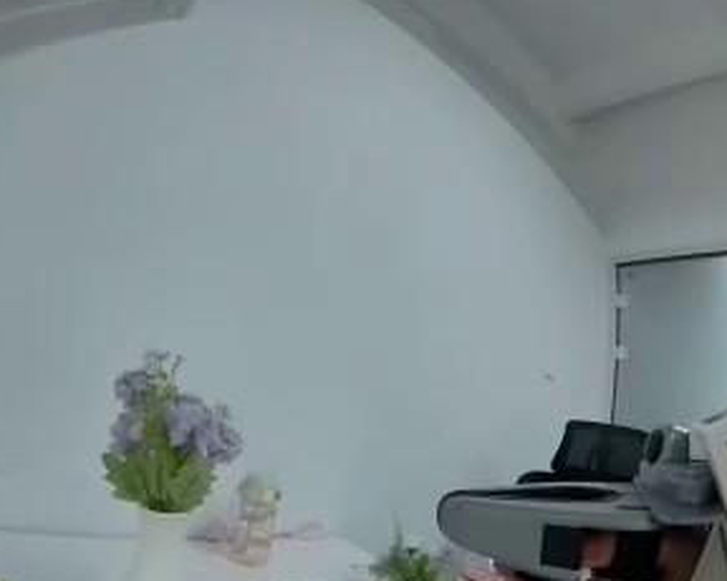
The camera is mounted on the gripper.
**Tell which is farther away: point (314,342) or point (478,420).**
Point (478,420).

**The purple flowers at (167,430) — depth (cm)?**
29.8 centimeters.

**Can you tell me which is farther away, point (155,546) or point (228,82)?**
Point (228,82).

**distance camera point (607,375)
Give it in cm.**
225.9 centimeters.

